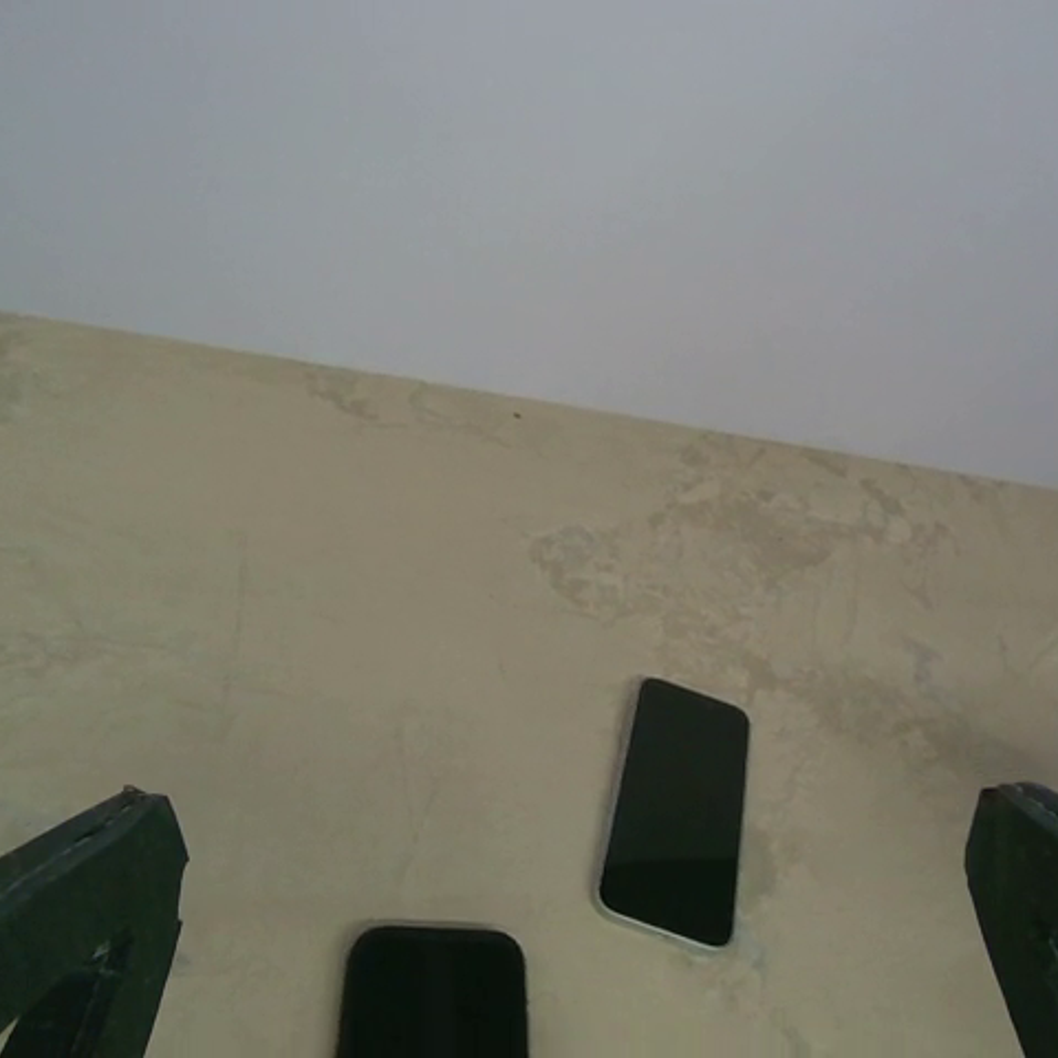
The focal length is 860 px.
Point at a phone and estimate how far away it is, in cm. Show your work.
Pixel: (675, 832)
Edge pixels: (615, 800), (740, 824)
Size in the image = √((740 − 615)² + (824 − 800)²) = 127 px
Real size ≈ 6.9 cm
Depth = focal length × real size / size in the image = 860 × 6.9 / 127 = 46.7 cm
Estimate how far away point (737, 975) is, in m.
0.401
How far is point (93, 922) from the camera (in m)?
0.079
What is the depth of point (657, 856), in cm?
42.5
